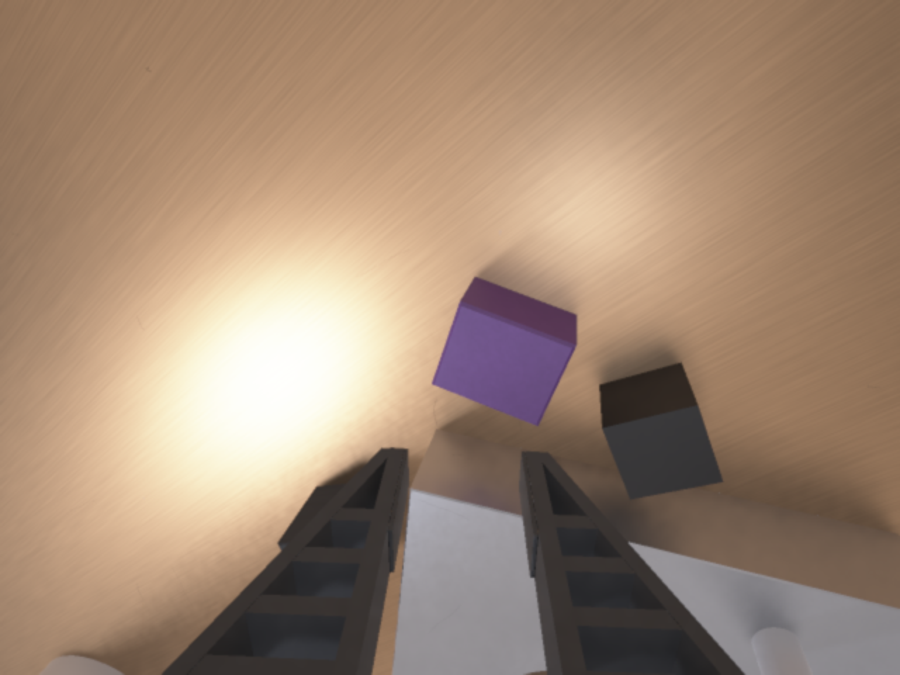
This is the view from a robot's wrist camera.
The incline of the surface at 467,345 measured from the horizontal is 0 deg.
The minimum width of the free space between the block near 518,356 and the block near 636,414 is 0.6 inches.
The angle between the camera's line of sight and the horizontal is 63 deg.
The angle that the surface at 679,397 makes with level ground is 90 deg.
